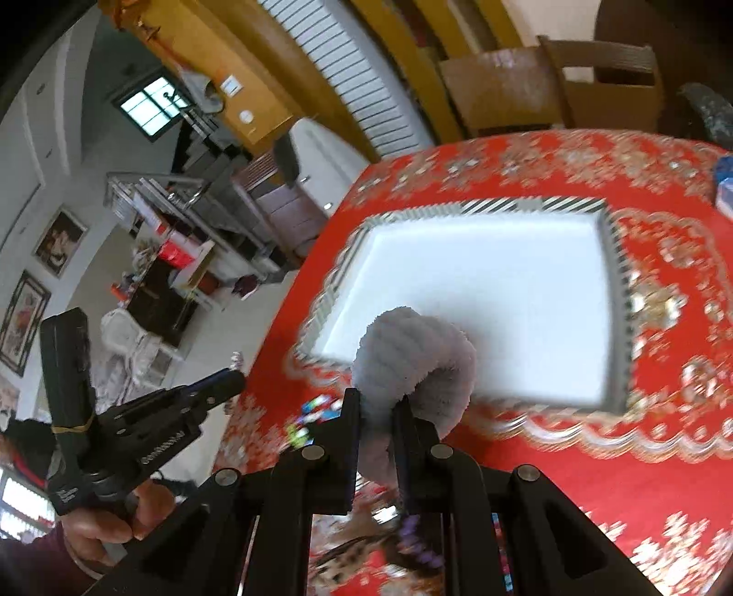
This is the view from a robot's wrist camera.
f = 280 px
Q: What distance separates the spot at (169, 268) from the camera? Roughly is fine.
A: 265cm.
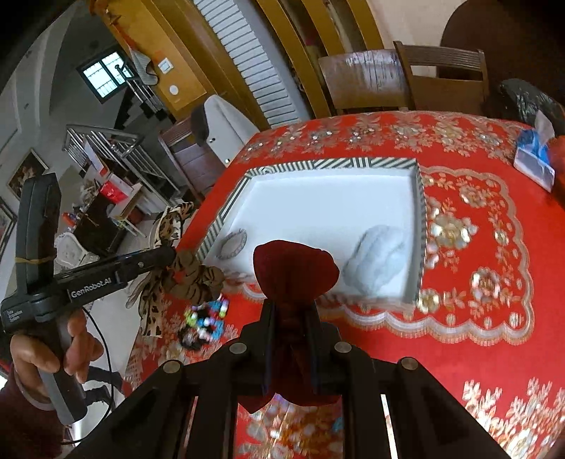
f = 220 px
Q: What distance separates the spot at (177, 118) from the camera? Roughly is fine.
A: 103cm.
